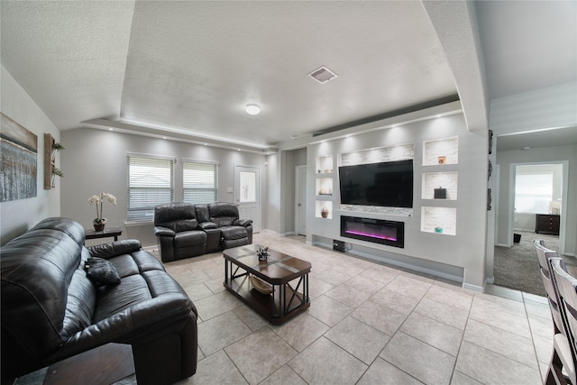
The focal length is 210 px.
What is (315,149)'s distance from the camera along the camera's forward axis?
521cm

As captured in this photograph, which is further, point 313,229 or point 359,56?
point 313,229

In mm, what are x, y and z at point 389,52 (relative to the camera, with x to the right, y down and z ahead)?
(1017, -1413, 2098)

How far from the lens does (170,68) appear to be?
2.39 metres

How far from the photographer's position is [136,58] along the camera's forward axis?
7.16ft

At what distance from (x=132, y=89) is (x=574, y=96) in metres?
5.71

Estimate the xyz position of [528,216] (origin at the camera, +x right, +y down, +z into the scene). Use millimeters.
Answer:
(8234, 834, 7109)

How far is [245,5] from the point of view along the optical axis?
60.7 inches

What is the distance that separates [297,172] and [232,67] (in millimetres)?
4489

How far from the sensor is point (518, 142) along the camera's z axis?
422 cm

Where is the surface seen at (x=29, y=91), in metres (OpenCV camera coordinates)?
(-2.74, -1.07, 2.19)

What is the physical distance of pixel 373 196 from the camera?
4180 mm

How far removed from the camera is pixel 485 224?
2947 mm

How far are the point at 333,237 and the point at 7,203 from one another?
15.4ft

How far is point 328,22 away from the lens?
171 centimetres

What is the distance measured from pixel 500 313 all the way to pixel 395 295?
1117 millimetres

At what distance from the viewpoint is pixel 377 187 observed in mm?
4125

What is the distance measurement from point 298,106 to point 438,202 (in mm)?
2783

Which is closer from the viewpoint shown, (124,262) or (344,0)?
(344,0)

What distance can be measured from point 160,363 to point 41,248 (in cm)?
113

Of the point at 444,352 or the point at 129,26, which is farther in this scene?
the point at 444,352

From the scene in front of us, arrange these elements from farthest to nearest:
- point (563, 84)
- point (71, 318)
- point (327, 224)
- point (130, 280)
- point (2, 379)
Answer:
1. point (327, 224)
2. point (563, 84)
3. point (130, 280)
4. point (71, 318)
5. point (2, 379)

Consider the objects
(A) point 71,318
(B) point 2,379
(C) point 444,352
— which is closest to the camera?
(B) point 2,379
